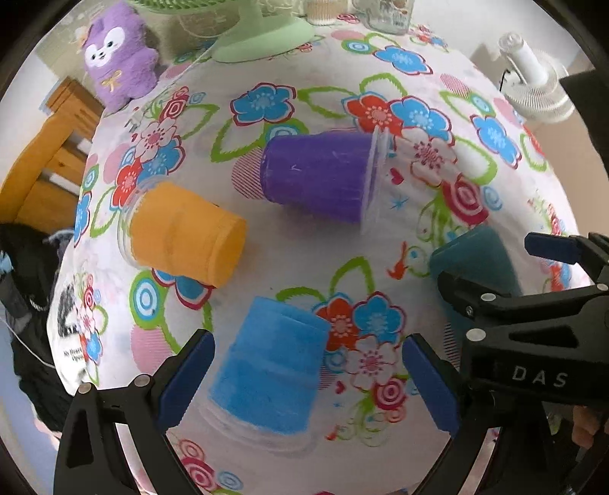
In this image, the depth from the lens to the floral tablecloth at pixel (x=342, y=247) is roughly 17.8 cm.
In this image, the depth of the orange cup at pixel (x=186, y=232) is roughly 13.2 cm.
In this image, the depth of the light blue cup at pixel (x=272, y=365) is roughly 11.3 cm.
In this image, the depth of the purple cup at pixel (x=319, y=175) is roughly 12.7 cm.
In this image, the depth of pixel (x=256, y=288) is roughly 17.8 cm.
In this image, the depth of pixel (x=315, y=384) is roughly 12.4 cm.
